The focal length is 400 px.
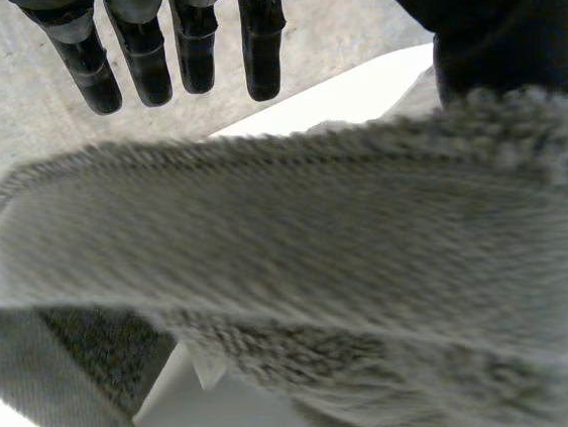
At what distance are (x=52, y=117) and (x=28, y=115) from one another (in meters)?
0.029

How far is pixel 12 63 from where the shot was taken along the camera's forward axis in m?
0.500

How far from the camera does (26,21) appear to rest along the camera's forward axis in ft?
1.647

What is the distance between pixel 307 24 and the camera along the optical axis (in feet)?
2.444

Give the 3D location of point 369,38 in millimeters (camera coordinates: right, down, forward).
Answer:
(180, -368, 837)

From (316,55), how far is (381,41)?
0.612 feet

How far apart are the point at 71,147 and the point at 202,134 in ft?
0.665

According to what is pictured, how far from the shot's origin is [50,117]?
21.04 inches

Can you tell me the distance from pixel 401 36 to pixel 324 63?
0.234m

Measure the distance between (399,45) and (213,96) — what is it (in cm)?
47.5

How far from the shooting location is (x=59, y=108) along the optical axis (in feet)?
1.765

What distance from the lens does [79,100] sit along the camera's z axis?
551mm

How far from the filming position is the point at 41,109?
0.527 meters

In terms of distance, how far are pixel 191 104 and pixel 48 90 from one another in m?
0.205

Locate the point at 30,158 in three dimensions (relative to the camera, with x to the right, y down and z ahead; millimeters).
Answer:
(-347, -75, 529)

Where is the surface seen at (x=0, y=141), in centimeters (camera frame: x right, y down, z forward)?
(-37.3, -9.4, 50.6)

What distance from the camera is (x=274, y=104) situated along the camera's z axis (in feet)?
2.403

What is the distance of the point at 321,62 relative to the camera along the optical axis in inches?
30.62

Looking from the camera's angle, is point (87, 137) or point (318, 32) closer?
point (87, 137)
